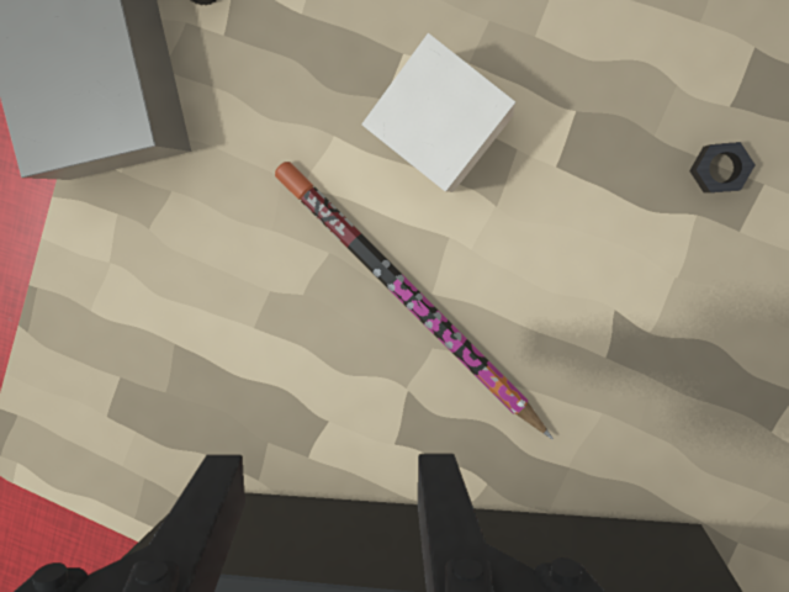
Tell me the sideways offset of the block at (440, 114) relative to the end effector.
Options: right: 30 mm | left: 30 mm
right: 30 mm
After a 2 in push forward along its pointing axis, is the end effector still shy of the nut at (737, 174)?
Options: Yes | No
Yes
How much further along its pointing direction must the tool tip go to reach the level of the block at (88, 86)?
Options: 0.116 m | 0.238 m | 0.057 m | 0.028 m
0.116 m
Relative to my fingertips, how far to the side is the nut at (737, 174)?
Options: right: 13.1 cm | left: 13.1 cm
right: 13.1 cm
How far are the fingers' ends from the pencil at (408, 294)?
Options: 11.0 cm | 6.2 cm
11.0 cm
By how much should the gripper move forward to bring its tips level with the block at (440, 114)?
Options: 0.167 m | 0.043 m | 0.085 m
0.085 m
